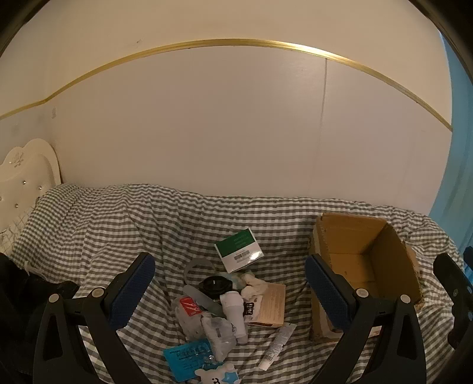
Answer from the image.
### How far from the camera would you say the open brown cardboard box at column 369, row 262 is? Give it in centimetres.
37.4 cm

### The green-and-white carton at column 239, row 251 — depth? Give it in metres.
0.365 m

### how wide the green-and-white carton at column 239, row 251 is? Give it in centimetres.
8.4 cm

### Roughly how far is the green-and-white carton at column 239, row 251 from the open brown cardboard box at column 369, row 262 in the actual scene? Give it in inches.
14.7 in

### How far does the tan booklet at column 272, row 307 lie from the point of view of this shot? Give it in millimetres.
304 mm

